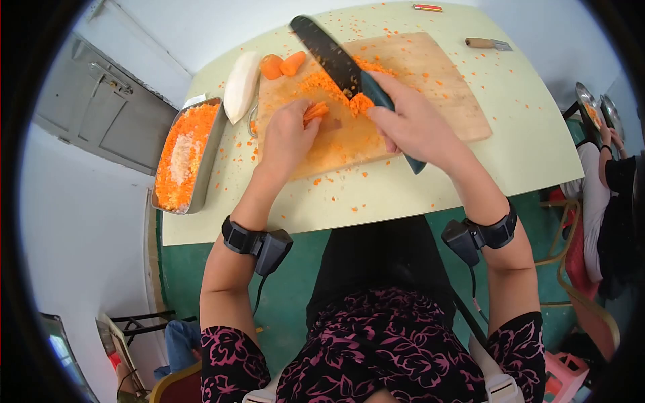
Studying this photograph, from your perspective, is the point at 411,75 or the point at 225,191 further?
the point at 225,191

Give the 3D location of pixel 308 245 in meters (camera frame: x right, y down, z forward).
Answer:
(-0.138, 0.214, 1.028)

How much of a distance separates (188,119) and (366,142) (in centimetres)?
40.5

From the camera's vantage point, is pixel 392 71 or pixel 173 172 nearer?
pixel 392 71

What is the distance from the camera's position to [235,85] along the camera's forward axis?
32.4 centimetres

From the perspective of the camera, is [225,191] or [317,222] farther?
[225,191]

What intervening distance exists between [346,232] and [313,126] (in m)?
0.34

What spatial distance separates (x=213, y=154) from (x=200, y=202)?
10.1 cm

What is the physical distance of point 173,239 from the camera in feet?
1.18

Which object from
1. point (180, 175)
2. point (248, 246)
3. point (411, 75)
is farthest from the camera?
point (180, 175)

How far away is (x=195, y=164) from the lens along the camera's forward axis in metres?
0.33

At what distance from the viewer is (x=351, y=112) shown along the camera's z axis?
292 mm

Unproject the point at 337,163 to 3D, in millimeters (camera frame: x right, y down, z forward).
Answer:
(2, -55, 286)

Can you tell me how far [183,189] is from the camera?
30.8cm

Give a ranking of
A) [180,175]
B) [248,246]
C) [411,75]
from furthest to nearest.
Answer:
[180,175] > [411,75] > [248,246]

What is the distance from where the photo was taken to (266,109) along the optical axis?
1.098ft

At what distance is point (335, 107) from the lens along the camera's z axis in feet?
0.98

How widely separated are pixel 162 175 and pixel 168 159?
0.04 metres

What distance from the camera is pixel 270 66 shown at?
31.9 cm

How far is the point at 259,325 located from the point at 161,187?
99.3cm

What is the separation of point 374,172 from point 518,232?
0.727 ft

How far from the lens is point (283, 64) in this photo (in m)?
0.32

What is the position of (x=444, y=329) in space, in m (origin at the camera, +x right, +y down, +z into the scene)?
(0.146, 0.170, 0.211)
